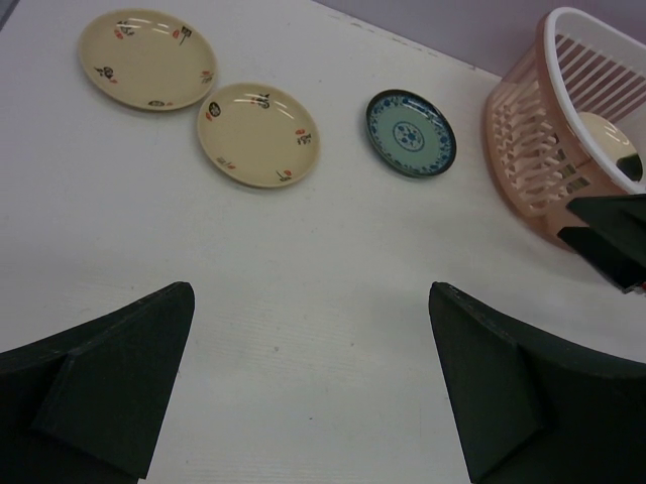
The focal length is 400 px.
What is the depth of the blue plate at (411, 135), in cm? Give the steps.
Actual size ~ 14.6 cm
Edges: (374, 98), (446, 170)
Apparent size = sqrt((446 - 374)**2 + (170 - 98)**2) = 102 px
Distance = focal length * actual size / apparent size = 400 * 14.6 / 102 = 57.3 cm
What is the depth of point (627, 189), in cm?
44.3
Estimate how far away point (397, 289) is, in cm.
47.5
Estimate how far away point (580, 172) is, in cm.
47.4
